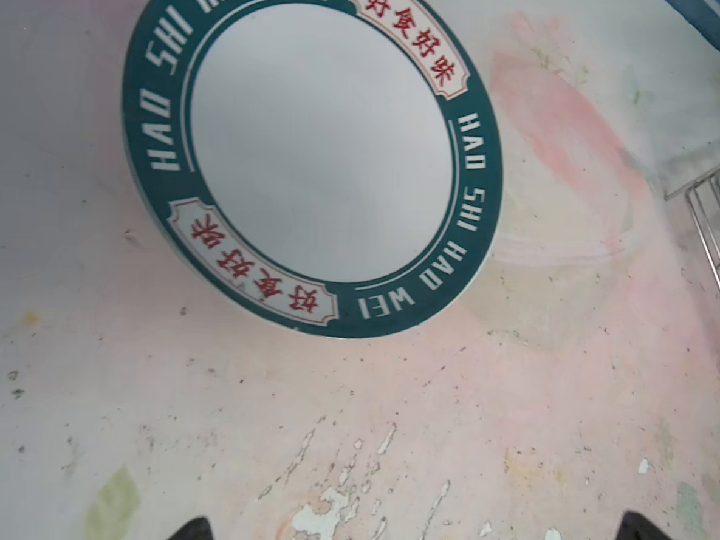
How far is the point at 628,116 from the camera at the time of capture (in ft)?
1.06

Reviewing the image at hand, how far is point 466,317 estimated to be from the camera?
241mm

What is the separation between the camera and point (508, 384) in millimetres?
243

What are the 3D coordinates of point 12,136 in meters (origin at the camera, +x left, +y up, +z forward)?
(0.135, 0.048, 0.185)

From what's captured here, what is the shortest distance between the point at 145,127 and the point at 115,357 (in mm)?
87

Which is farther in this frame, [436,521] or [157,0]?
[436,521]

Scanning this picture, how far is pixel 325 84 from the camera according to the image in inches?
8.93

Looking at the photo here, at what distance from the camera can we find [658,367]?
0.29m

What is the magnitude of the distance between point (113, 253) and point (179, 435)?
77 millimetres

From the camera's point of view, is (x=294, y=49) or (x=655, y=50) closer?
(x=294, y=49)

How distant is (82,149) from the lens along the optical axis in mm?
192

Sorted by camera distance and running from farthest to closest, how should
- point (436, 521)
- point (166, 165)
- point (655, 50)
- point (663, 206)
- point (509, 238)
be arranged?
point (655, 50), point (663, 206), point (509, 238), point (436, 521), point (166, 165)

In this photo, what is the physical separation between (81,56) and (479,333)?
0.758 feet

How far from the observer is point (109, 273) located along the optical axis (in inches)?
7.37

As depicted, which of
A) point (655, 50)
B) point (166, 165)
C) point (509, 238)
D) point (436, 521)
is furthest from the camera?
point (655, 50)

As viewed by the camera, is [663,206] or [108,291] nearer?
[108,291]

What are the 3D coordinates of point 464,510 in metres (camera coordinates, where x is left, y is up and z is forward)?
(-0.061, -0.129, 0.221)

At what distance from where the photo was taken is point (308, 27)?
0.718ft

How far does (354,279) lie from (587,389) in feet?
0.62

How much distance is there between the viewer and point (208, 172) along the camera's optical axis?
190 mm

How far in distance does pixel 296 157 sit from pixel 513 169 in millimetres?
146

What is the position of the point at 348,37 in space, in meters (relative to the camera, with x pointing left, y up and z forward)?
(0.004, 0.113, 0.225)

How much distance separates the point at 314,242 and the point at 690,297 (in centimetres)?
33.2
